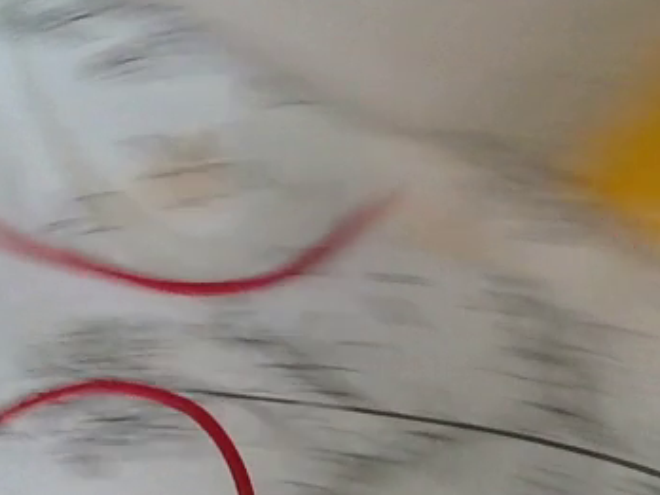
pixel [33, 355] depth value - 11 cm
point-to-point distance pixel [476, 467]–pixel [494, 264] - 3 cm
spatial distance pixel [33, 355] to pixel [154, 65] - 5 cm
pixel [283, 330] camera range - 10 cm
